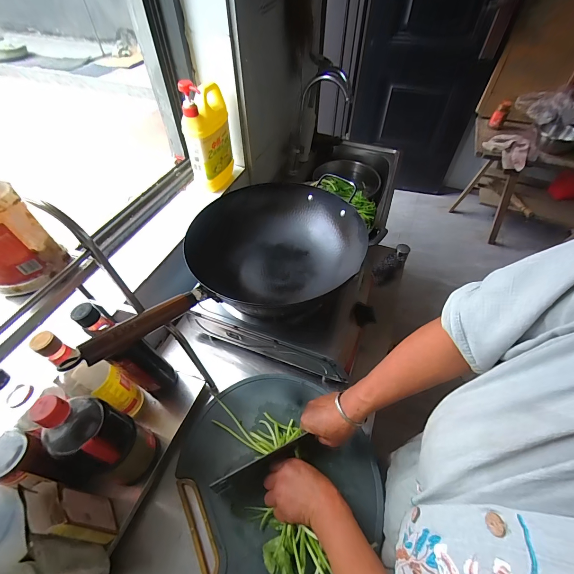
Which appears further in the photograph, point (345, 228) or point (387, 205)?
point (387, 205)

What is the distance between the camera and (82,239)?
0.36 m

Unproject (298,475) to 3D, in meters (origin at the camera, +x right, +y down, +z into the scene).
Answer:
(0.018, 0.286, 0.456)

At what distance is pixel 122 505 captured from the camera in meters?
0.50

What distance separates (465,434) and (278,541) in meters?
0.38

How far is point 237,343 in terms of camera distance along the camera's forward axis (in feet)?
2.16

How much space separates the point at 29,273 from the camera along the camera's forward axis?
338 millimetres

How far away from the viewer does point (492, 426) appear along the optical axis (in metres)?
0.23

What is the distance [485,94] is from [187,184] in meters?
2.27

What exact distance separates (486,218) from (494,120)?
26.60 inches

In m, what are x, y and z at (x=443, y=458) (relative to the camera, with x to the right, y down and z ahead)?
(0.137, 0.150, 0.264)

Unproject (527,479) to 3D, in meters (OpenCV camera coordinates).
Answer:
(0.151, 0.121, 0.190)

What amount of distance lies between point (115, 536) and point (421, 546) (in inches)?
17.89

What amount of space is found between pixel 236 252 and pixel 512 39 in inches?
92.30

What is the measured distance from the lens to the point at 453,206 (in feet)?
7.64

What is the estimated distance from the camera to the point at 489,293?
0.998ft

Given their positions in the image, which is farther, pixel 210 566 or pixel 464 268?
pixel 464 268

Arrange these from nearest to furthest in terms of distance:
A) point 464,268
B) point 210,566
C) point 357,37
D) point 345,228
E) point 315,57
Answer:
1. point 210,566
2. point 345,228
3. point 315,57
4. point 357,37
5. point 464,268

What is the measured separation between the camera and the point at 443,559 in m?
0.22

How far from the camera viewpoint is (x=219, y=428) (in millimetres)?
571

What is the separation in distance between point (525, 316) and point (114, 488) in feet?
2.06

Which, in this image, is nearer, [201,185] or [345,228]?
[345,228]

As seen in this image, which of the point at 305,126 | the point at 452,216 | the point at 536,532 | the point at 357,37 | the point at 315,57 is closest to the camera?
the point at 536,532
